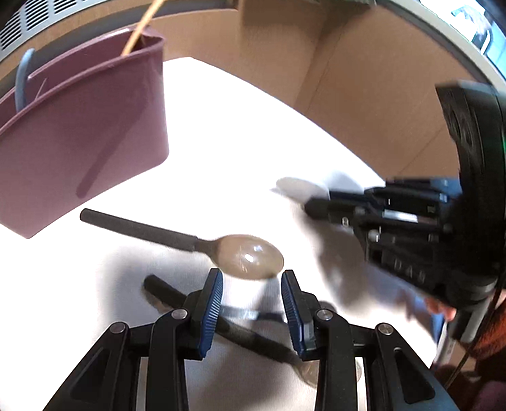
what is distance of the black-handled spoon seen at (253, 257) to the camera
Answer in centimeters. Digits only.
13.3
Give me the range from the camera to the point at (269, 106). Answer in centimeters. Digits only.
23.2
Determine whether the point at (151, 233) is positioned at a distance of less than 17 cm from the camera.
Yes.
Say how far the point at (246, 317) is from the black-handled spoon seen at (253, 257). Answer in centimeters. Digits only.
4.0
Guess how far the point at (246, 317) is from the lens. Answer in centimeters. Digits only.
12.0
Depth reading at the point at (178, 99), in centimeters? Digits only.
21.3
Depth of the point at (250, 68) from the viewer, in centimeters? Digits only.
41.4
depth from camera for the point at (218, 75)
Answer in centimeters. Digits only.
25.5
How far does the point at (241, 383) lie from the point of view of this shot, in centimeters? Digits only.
9.7
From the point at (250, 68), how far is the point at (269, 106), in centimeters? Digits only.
27.3
